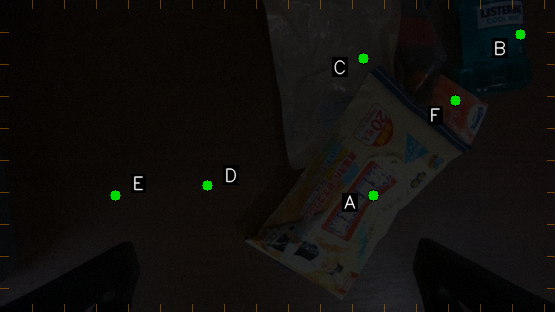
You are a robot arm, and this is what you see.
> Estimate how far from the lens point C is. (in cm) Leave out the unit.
29.4
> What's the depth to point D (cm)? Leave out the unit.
30.1
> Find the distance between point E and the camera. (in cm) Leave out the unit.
28.6
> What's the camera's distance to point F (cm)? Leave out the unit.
31.1
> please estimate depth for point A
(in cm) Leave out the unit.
28.5
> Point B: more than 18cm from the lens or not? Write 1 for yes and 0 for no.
1
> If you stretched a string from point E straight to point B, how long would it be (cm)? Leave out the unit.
47.1
